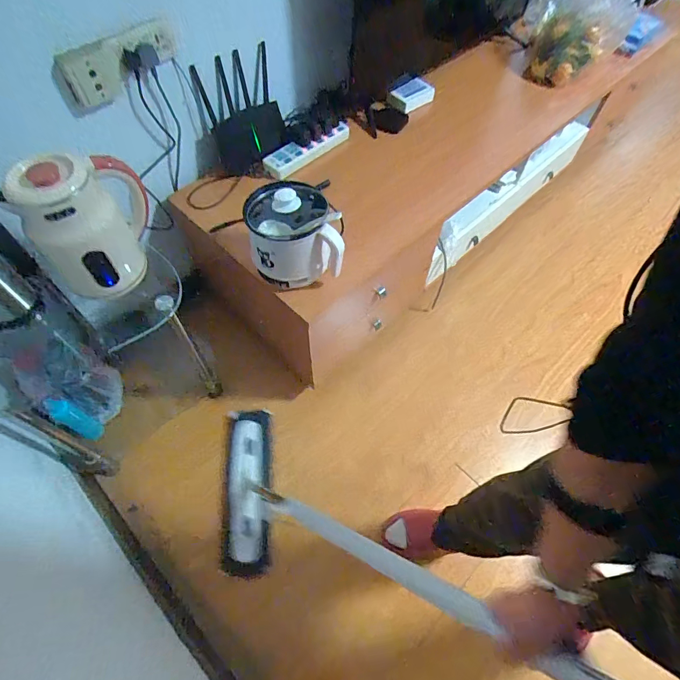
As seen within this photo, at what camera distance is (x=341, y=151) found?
1.179 meters

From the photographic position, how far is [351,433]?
1.200 meters

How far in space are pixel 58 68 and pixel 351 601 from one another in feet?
4.152

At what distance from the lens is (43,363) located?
34.11 inches

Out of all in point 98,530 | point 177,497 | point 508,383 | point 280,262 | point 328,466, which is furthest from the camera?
point 508,383

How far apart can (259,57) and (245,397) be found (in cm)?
89.4

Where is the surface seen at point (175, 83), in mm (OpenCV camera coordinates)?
(-360, -562, 902)

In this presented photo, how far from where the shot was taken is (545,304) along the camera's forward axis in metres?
1.423

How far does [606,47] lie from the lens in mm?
1248

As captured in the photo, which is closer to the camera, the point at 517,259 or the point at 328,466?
the point at 328,466

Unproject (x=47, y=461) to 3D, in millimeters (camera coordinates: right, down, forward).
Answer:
(-623, 259, 878)

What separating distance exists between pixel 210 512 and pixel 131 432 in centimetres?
28.0

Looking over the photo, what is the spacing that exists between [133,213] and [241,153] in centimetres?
43.2

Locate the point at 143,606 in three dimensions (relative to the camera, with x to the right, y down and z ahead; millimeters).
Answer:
(-420, 570, 884)

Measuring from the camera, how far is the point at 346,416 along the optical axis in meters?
1.211

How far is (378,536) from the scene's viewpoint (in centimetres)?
99.6

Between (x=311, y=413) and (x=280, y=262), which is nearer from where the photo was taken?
(x=280, y=262)

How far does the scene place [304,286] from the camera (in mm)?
885

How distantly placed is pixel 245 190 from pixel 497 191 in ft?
2.525

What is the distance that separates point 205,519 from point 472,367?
91.3cm

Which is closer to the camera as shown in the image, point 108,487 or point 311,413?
point 108,487

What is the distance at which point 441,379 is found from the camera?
1.323 metres

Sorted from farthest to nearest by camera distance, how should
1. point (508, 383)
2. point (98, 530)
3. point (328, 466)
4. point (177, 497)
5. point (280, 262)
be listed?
point (508, 383)
point (328, 466)
point (177, 497)
point (98, 530)
point (280, 262)
